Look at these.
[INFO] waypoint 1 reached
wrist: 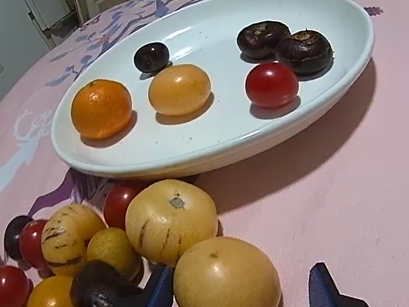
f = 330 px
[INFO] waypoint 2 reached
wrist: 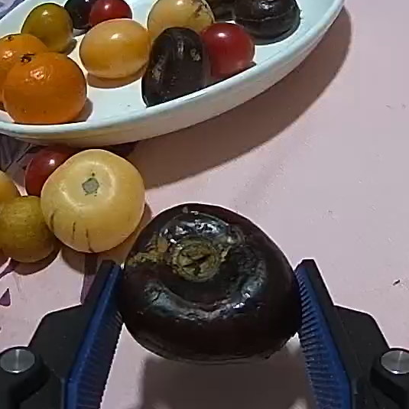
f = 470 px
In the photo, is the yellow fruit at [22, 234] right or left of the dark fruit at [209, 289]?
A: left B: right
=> A
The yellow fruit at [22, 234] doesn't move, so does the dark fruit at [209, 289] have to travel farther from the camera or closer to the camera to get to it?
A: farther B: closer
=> A
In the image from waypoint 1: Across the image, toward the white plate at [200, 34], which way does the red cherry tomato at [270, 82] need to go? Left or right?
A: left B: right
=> A
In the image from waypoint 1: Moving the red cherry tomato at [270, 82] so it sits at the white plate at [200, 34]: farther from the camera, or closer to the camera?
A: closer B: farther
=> B
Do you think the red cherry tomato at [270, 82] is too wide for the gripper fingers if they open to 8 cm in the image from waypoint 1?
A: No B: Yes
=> A
